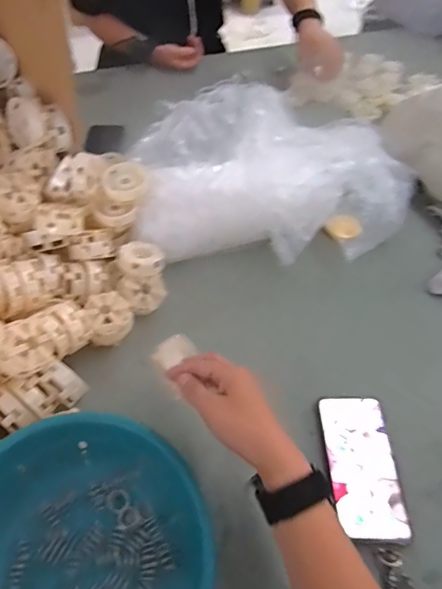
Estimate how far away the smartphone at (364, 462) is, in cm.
52.7
